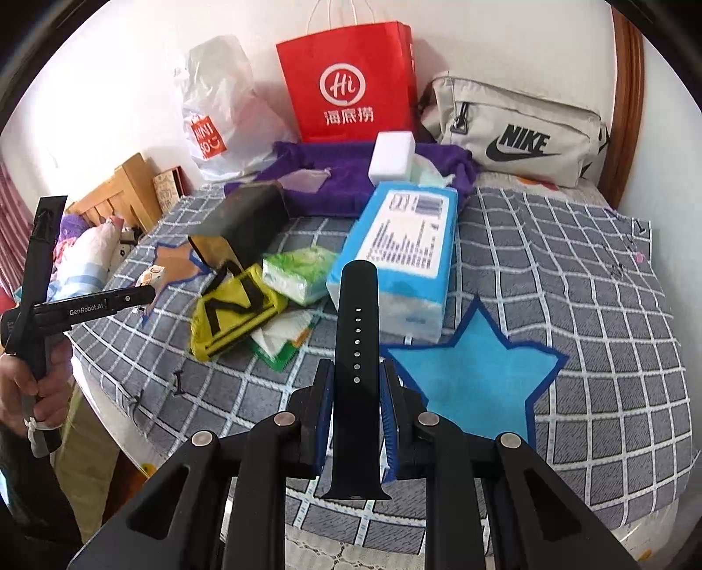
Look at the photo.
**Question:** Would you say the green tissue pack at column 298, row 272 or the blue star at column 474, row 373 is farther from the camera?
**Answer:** The green tissue pack is the more distant one.

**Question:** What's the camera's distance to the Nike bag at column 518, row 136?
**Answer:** The Nike bag at column 518, row 136 sits about 33.2 centimetres away.

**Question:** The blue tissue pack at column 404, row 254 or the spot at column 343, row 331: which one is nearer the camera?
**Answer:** the spot at column 343, row 331

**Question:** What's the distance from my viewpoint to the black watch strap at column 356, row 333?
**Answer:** About 12.5 centimetres.

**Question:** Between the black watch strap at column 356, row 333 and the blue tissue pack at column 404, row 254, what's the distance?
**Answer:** Roughly 10.2 centimetres in a straight line.

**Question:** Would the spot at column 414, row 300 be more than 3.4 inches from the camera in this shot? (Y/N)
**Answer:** Y

